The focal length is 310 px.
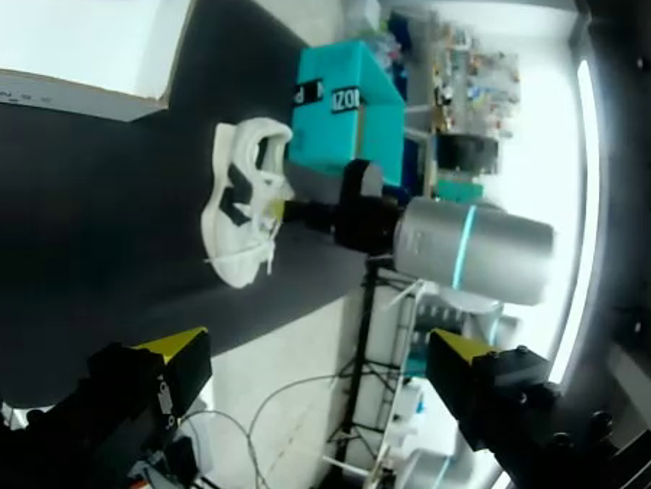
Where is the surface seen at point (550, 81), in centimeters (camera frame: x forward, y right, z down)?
(241.3, 261.9, -180.3)

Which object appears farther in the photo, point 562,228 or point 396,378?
point 396,378

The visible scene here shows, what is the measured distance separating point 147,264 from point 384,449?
395.9 centimetres

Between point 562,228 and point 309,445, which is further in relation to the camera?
point 309,445

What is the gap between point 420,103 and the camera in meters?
3.047

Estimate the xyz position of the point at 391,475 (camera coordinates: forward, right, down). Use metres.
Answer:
(3.364, 0.939, 3.327)

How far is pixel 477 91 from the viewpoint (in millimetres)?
2806

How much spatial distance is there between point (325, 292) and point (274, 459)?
92.94 inches

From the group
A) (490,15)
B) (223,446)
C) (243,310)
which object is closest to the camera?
(243,310)

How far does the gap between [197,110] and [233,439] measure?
211.4cm

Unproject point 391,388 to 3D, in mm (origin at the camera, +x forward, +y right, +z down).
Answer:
(3541, 843, 1862)

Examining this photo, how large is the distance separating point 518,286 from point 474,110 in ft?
10.912

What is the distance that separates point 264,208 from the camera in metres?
0.492

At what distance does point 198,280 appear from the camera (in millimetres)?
482

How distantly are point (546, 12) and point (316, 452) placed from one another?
18.997 ft

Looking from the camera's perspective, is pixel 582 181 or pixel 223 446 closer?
pixel 223 446

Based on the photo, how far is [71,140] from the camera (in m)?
0.251

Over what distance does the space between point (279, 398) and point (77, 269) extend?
229.5cm

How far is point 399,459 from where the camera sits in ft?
11.209

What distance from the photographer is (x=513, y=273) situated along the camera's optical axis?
26.2cm

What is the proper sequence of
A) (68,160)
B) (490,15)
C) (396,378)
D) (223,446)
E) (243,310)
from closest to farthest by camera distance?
(68,160)
(243,310)
(223,446)
(490,15)
(396,378)

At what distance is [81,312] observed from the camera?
296 millimetres

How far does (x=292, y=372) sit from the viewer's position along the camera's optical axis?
7.699ft
